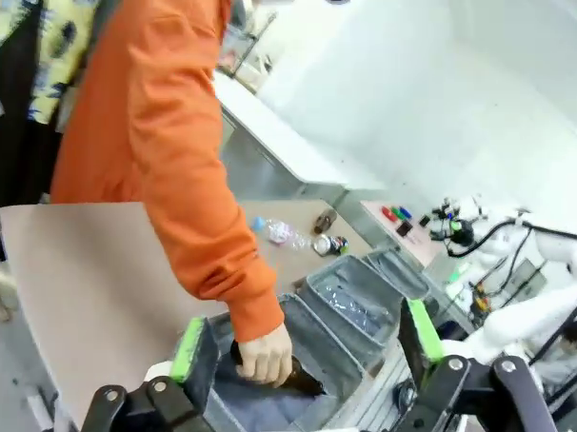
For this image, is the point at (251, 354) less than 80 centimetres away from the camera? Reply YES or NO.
YES

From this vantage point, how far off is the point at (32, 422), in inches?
32.2

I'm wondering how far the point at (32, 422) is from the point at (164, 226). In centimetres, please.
111.5

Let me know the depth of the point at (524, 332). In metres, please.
0.785

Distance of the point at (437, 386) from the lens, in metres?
0.082

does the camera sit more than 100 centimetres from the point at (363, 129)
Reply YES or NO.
YES

